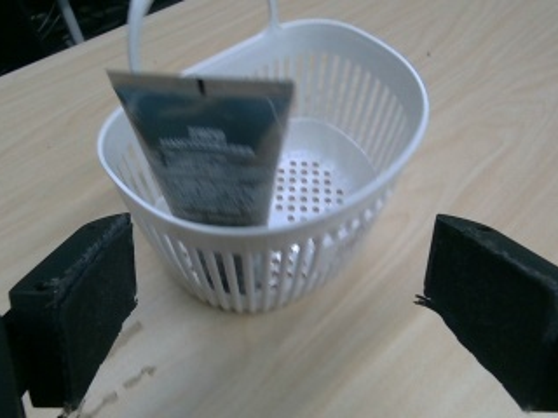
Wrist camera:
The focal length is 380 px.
Q: Tell me the distance from the viewpoint to point (442, 94).
a: 21.6 centimetres b: 13.4 centimetres c: 34.9 centimetres d: 8.3 centimetres
A: c
Q: What distance separates point (537, 389) from the camera?
a: 3.6 centimetres b: 13.9 centimetres c: 7.1 centimetres
A: c
Q: the dark tube at (206, 147) vs point (393, 94), which is further away
a: point (393, 94) b: the dark tube at (206, 147)
A: a
Q: Which sits in front relative to the camera, point (63, 211) or point (34, 314)?
a: point (34, 314) b: point (63, 211)
A: a
Q: does point (539, 199) sit closer to the lens than point (339, 68) does
a: No b: Yes
A: a
Q: what is distance between point (34, 314) and the dark tube at (206, 147)
a: 14.3 centimetres b: 24.1 centimetres c: 5.1 centimetres d: 8.5 centimetres
A: d
